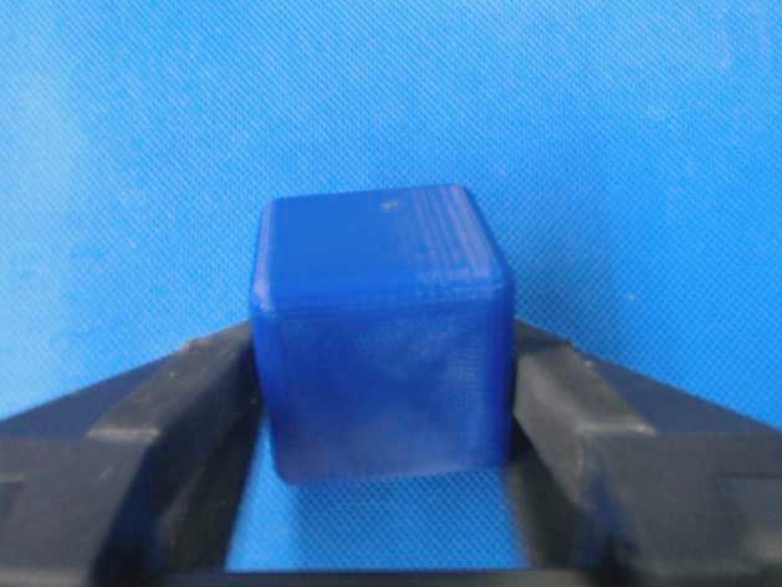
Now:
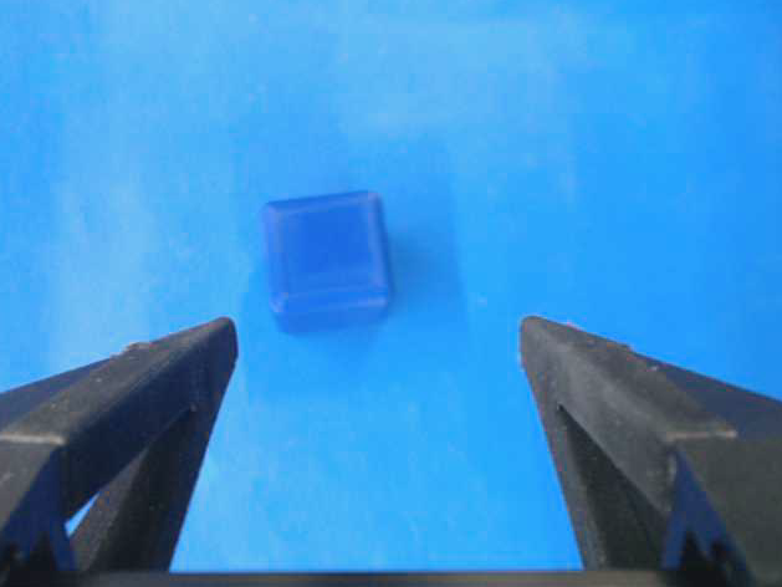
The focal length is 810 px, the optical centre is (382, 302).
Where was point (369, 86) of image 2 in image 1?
out of view
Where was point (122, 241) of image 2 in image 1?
[30, 203]
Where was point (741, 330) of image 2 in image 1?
out of view
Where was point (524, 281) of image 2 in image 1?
[708, 293]
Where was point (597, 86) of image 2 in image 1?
out of view
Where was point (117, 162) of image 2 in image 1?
[31, 73]
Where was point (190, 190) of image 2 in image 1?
[144, 122]
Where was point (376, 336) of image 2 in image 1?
hidden
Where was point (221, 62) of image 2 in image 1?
out of view
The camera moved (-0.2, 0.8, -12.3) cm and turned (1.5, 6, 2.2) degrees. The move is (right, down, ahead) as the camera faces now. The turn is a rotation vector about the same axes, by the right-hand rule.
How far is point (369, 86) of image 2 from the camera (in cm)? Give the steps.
Same point in image 1: out of view, so can't triangulate
Depth ≈ 30.7 cm
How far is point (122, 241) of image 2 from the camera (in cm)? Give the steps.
Same point in image 1: (30, 203)
Lens distortion: small
With the camera's turn undone = (30, 203) rotated by (-1.5, -6, -2.2) degrees = (-78, 236)
Parallax in x = -78 - 122 = -200 px
Pixels from centre = -78 - 382 = -460 px
Depth = (focal length * move right - pixels from centre * move ahead) / parallax = (810 * (-0.2) - (-460) * (-12.3)) / (-200) = (-162 - 5658) / (-200) = -5820 / (-200) = 29.1 cm
